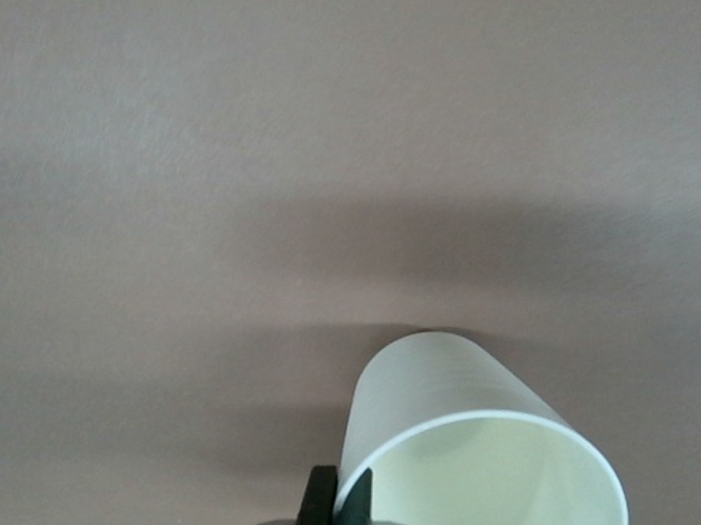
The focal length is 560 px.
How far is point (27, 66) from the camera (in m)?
0.188
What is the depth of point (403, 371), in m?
0.176
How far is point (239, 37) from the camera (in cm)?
19.0
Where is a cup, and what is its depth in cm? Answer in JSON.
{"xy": [476, 461], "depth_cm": 20.8}
